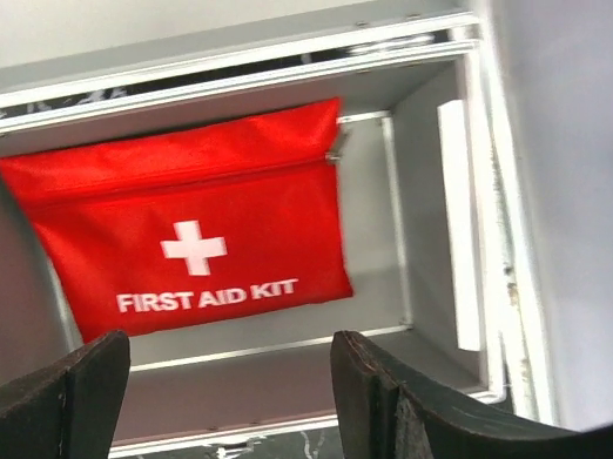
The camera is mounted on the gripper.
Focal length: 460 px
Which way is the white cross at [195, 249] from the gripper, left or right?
left
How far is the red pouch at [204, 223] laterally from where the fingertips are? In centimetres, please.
1.8 cm left
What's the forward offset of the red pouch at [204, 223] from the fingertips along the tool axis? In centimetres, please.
~11.0 cm
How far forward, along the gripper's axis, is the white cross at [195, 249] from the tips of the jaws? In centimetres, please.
~10.6 cm
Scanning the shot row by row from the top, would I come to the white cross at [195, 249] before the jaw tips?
yes
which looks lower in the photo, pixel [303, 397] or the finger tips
pixel [303, 397]
